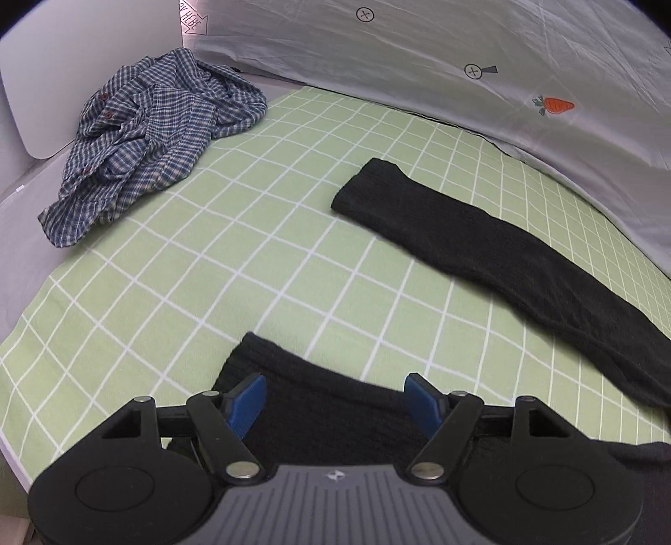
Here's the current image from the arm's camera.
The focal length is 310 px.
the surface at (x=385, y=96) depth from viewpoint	17.3 in
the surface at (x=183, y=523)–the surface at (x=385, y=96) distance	22.5 in
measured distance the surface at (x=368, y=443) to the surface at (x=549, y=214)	15.3 in
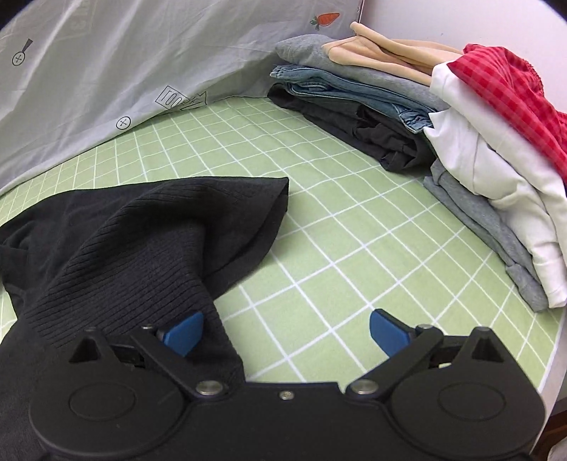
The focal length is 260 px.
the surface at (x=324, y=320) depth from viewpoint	7.3 in
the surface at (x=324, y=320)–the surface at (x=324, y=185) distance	6.4 in
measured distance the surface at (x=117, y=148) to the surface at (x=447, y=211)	19.6 in
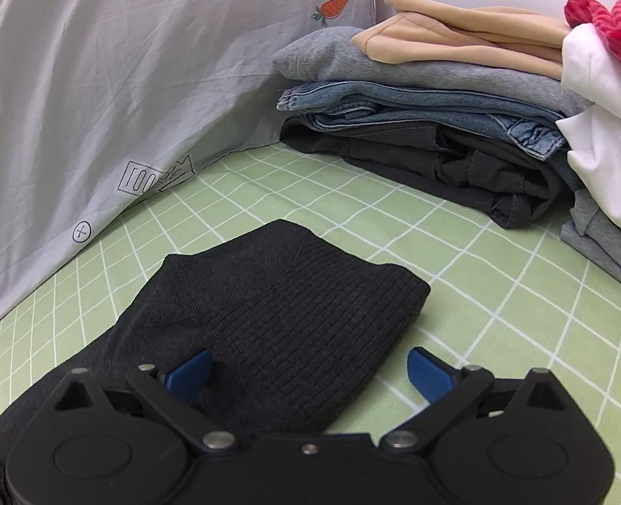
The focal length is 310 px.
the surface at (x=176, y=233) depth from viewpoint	11.5 in
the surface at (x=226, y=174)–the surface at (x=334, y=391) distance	12.4 in
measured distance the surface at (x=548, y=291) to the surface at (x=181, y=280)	9.7 in
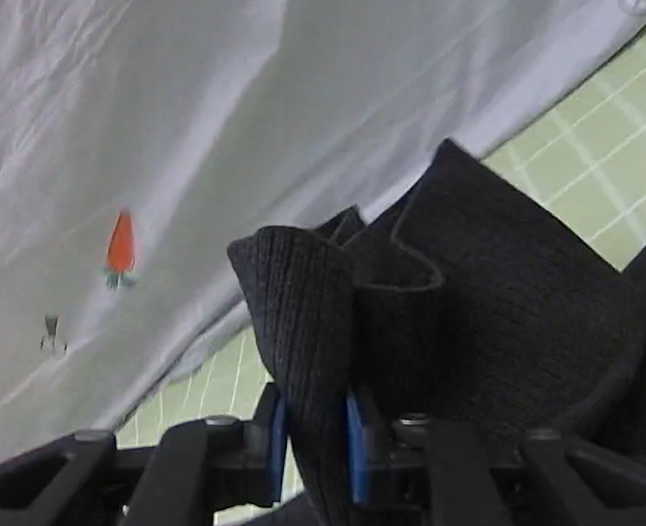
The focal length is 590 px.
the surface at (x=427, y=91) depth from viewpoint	16.3 in
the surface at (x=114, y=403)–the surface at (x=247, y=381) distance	8.7 in
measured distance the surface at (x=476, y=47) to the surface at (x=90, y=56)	10.9 in
